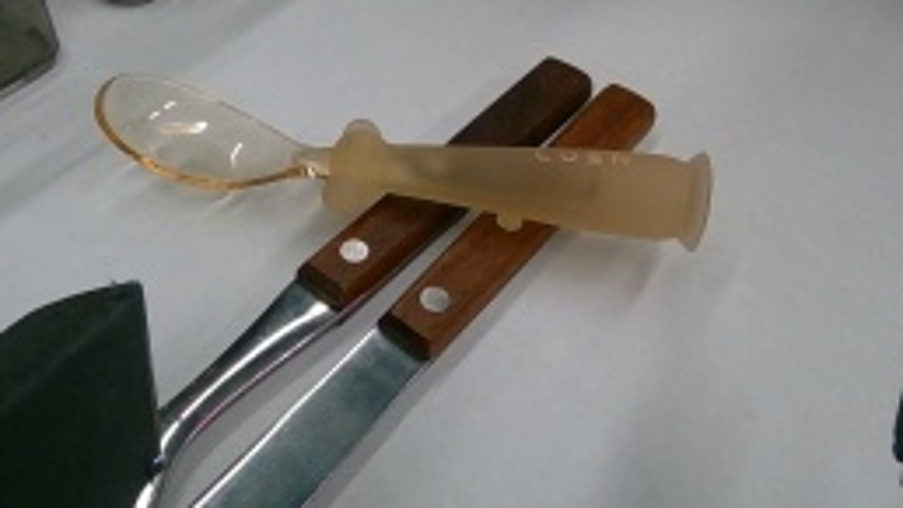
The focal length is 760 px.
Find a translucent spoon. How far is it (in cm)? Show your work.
Position in the image: (614, 194)
Endpoints: (100, 125), (706, 209)
Span in the image = sqrt((706 - 100)^2 + (209 - 125)^2) = 612 px
Physical span ≈ 12.5 cm
Distance from the camera = focal length * physical span / span in the image = 760 * 12.5 / 612 = 15.5 cm
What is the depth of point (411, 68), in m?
0.21
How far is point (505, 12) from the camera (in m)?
0.23
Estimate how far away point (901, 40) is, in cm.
24.9
